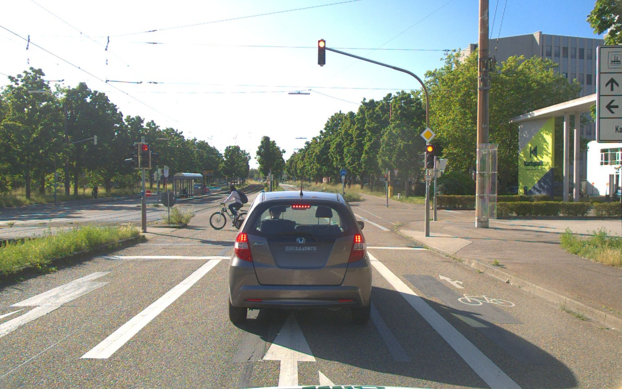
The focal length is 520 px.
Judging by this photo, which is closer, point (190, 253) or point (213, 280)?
point (213, 280)

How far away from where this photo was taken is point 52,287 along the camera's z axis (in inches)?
324

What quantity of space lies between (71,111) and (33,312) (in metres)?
68.9

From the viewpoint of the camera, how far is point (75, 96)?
6743 centimetres

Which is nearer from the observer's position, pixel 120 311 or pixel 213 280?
pixel 120 311

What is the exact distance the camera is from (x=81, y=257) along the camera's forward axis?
1150 cm

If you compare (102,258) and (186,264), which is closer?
(186,264)

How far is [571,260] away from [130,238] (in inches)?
453

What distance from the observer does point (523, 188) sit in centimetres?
5248

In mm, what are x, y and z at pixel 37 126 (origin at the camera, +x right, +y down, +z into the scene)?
(-28247, -6216, 53089)

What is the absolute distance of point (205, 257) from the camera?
12183 millimetres

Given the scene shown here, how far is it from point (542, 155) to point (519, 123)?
4806 mm

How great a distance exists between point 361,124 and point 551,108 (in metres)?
35.3

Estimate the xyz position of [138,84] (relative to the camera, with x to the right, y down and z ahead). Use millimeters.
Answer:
(-7210, -4145, 21218)

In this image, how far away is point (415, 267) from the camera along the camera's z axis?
11.0m

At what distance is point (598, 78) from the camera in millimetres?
10238

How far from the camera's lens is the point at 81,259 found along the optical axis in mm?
11422

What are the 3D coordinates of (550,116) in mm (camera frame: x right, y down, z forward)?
(21836, -6658, 48671)

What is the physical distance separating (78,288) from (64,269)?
2138 millimetres

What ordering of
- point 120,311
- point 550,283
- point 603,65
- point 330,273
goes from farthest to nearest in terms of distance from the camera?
point 603,65
point 550,283
point 120,311
point 330,273

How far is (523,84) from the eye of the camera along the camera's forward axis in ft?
170

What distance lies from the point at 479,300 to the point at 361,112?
2817 inches

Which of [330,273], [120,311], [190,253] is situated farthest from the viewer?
[190,253]
